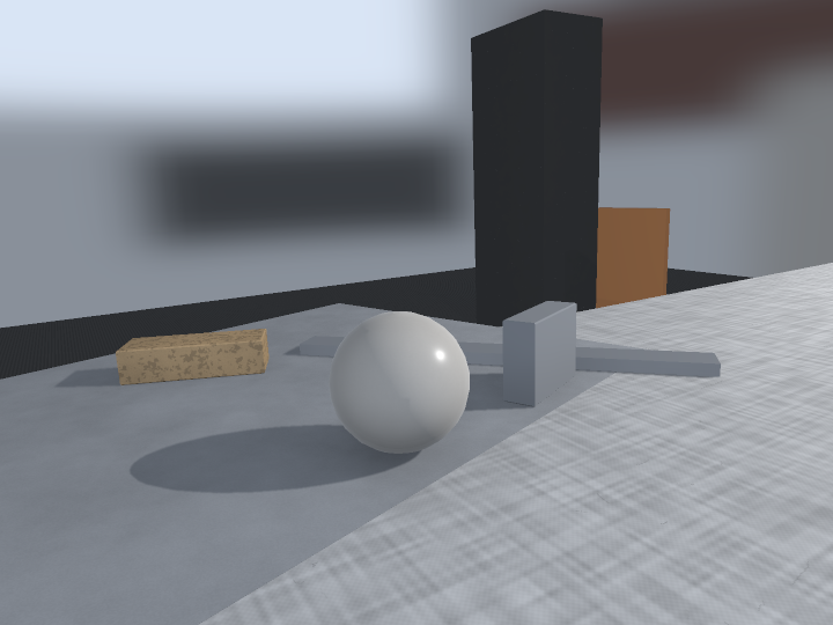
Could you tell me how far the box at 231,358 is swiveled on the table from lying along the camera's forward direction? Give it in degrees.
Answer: 81°
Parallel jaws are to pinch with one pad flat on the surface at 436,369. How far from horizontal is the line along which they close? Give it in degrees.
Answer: 25°
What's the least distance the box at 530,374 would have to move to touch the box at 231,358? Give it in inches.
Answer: 7 inches
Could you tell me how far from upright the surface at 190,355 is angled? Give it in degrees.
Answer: 0°
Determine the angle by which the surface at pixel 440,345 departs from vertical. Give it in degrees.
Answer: 40°
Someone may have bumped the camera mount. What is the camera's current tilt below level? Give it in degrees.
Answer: 12°
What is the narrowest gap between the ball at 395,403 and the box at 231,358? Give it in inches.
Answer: 5 inches
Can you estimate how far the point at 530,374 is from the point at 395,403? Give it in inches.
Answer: 4 inches
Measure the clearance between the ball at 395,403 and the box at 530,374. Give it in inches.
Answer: 2 inches
